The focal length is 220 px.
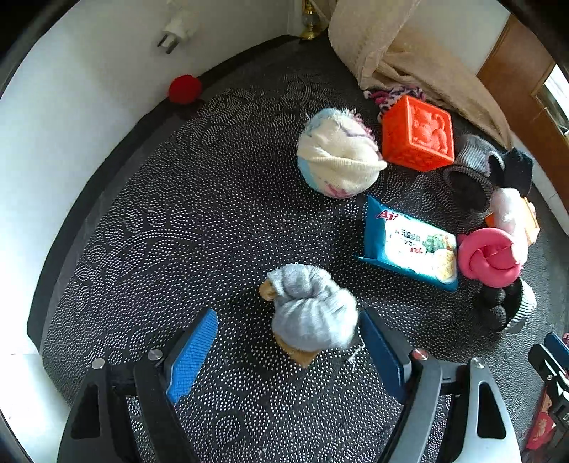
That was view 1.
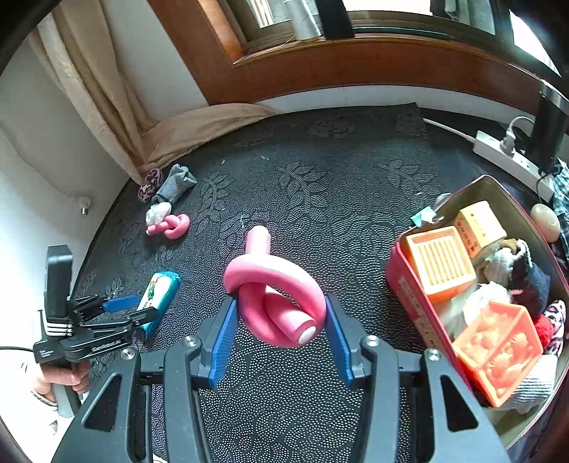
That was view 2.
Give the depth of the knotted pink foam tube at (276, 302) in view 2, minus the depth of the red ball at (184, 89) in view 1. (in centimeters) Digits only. -6.9
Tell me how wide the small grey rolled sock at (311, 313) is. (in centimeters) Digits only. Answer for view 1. 4.5
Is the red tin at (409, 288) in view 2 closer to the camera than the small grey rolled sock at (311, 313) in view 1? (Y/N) N.
